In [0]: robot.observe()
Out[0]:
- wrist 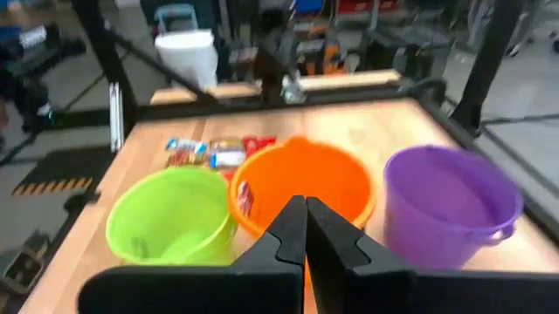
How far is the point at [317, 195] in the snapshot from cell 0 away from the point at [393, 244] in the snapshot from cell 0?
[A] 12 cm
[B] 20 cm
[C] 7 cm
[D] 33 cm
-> A
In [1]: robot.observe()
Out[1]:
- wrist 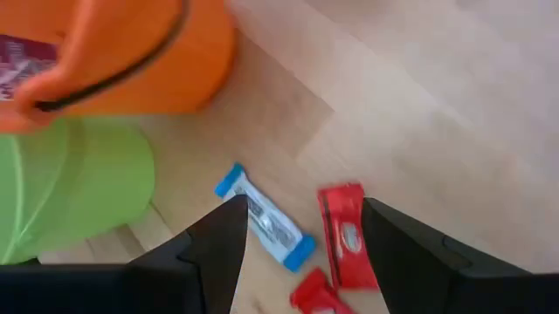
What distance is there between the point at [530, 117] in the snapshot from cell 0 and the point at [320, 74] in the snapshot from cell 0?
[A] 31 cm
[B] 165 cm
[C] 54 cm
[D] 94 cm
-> B
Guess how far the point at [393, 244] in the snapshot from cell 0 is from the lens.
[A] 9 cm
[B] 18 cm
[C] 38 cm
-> C
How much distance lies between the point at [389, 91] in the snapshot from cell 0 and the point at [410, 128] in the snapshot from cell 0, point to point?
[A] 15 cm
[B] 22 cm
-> A
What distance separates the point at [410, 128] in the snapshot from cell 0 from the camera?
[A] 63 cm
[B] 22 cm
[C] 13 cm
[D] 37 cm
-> A
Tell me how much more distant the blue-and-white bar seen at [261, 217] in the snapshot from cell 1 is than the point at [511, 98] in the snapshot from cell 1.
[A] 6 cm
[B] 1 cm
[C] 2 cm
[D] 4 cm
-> A
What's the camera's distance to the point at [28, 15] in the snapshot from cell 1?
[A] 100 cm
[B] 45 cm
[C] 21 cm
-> C
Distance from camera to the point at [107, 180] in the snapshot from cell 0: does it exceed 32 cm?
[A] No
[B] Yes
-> B
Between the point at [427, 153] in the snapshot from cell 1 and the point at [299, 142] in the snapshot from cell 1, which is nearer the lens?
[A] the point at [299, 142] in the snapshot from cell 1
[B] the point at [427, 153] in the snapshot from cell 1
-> B
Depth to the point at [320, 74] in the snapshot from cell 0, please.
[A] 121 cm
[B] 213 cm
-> B
